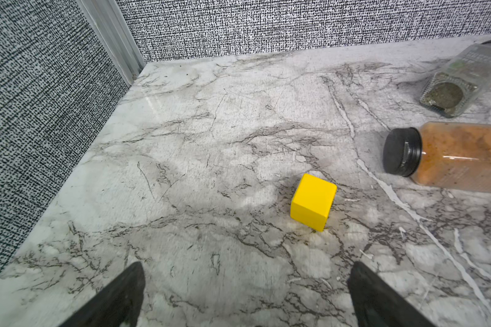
Estimate how much forward motion is left before the fingertips come level with the lone yellow cube.
Answer: 7.0 centimeters
does the gripper's pointing line pass within 4 centimeters of the lone yellow cube
Answer: no
